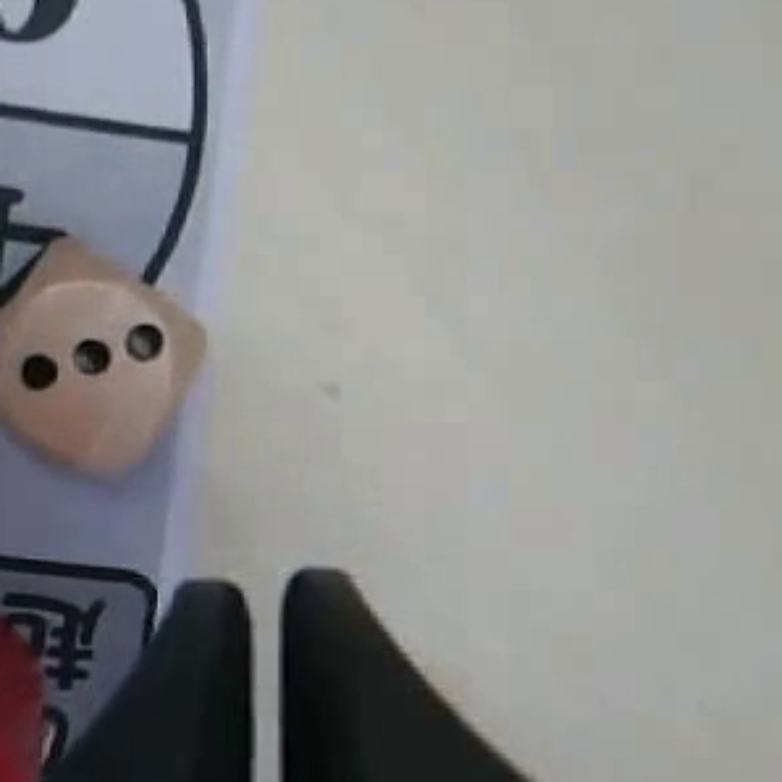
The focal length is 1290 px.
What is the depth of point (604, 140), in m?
0.233
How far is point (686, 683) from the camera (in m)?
0.243
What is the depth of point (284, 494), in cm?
23.0
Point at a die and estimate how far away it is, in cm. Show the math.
Pixel: (85, 371)
Edges: (2, 310), (172, 419)
Apparent span = √((172 − 2)² + (419 − 310)²) = 202 px
True span ≈ 3.0 cm
Depth = focal length × true span ÷ apparent span = 1290 × 3.0 ÷ 202 = 19.2 cm
